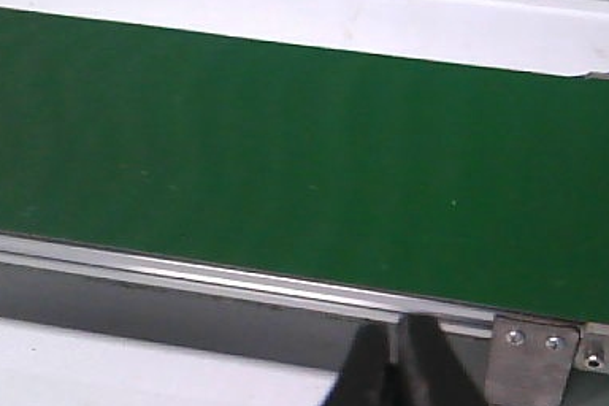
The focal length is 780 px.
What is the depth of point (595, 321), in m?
0.304
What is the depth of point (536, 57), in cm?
52.3
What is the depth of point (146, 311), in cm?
36.0
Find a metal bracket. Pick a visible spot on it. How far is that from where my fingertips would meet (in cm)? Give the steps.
Where the fingertips would meet: pixel (409, 381), depth: about 11.7 cm
Metal bracket: pixel (530, 360), depth: about 32.1 cm
Ahead = object depth - fingertip depth = 32.1 - 11.7 = 20.4 cm
Right of the fingertips: about 5.5 cm
Down from the fingertips: about 4.8 cm
Total distance = sqrt(ahead^2 + right^2 + down^2) = sqrt(20.4^2 + 5.5^2 + 4.8^2) = 21.7 cm
